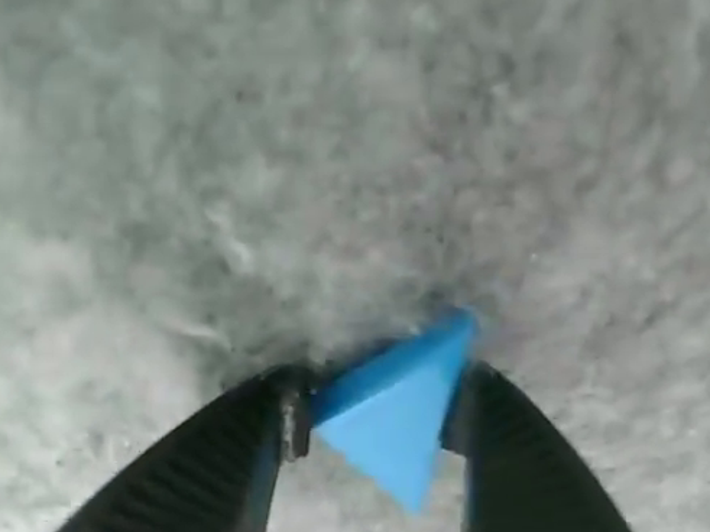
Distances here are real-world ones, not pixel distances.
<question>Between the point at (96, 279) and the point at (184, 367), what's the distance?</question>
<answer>~2.3 cm</answer>
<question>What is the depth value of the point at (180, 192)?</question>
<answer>~9.3 cm</answer>
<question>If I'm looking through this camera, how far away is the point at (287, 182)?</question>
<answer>~9.3 cm</answer>
